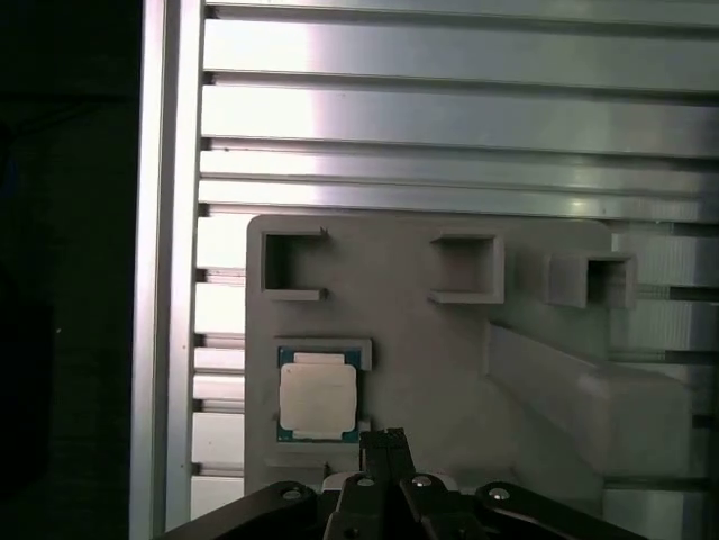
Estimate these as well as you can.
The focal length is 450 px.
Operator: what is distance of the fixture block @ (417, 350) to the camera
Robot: 26.6 cm
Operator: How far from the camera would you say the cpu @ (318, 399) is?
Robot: 25.1 cm
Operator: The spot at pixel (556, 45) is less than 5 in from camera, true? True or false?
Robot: False
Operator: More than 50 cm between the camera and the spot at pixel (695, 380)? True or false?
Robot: False
